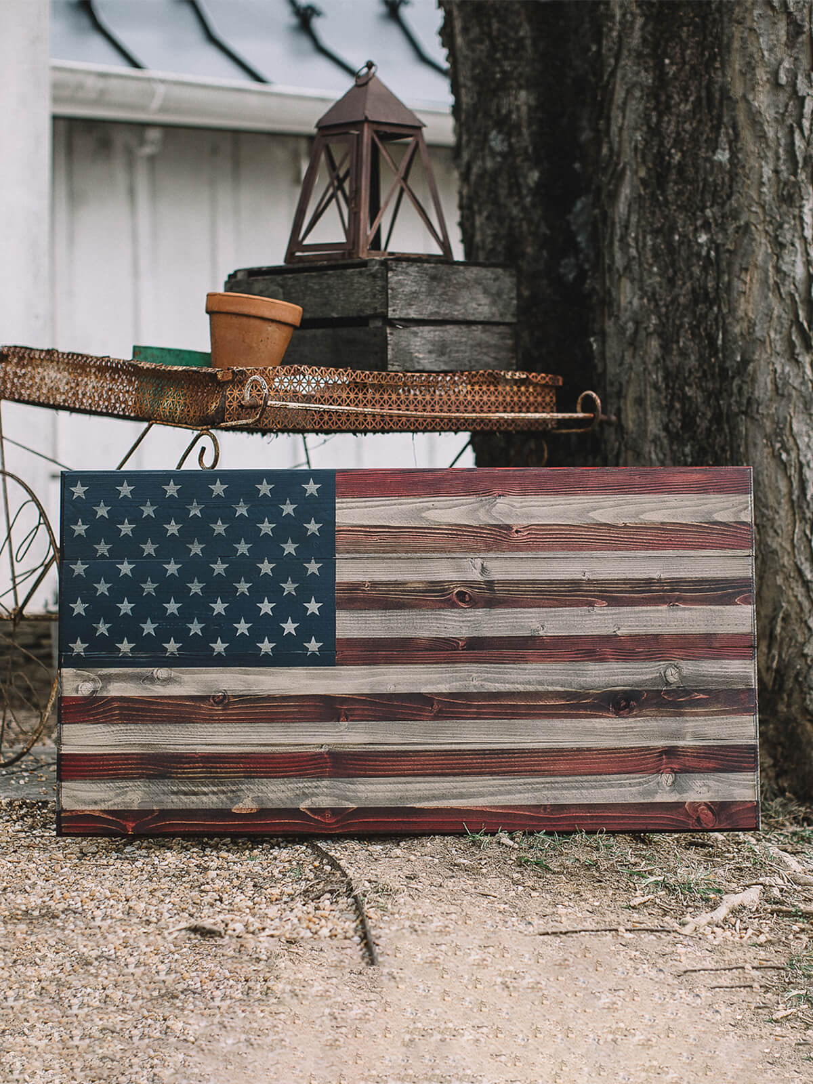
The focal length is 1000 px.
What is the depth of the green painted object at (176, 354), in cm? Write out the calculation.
Endpoints: (132, 353), (211, 360)
True size ≈ 24.1 cm
Size in pixels = √((211 - 132)² + (360 - 353)²) = 79 px
Depth = focal length · true size / size in pixels = 1000 · 24.1 / 79 = 305.1 cm
